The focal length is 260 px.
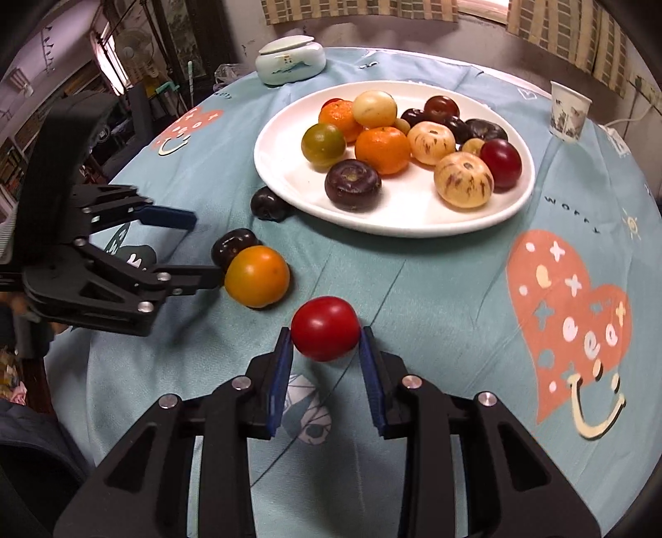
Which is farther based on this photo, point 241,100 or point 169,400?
point 241,100

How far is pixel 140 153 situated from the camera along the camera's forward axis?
0.35 m

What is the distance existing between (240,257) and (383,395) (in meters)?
0.12

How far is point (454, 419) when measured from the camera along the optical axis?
6.1 centimetres

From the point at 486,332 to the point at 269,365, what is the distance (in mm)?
123

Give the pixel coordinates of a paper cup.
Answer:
(569, 111)

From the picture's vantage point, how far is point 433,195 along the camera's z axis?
0.18 m

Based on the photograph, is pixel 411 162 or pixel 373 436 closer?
pixel 373 436

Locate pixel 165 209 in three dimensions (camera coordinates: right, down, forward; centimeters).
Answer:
(-13.5, -5.1, 17.6)

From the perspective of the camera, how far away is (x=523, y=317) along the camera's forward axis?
0.12 m

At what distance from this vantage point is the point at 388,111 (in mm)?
174

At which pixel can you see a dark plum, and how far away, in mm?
(233, 244), 164 mm

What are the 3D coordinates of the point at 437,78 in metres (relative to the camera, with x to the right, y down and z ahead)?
(0.192, -0.336, 0.319)

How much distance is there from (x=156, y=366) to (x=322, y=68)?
0.53m

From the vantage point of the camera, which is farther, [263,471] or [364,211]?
[364,211]

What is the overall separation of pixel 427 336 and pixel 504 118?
32.6 centimetres

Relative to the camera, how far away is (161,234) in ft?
0.71

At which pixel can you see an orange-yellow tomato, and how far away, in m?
(257,275), 0.143 m

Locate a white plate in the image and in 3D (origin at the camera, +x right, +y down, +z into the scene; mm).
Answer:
(413,215), at (61, -39, 171)

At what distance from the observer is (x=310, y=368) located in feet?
0.46

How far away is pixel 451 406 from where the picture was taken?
0.217ft

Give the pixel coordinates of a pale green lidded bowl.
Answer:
(289, 64)

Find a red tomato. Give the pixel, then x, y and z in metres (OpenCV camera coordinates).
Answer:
[325, 327], at (-0.001, 0.025, 0.107)
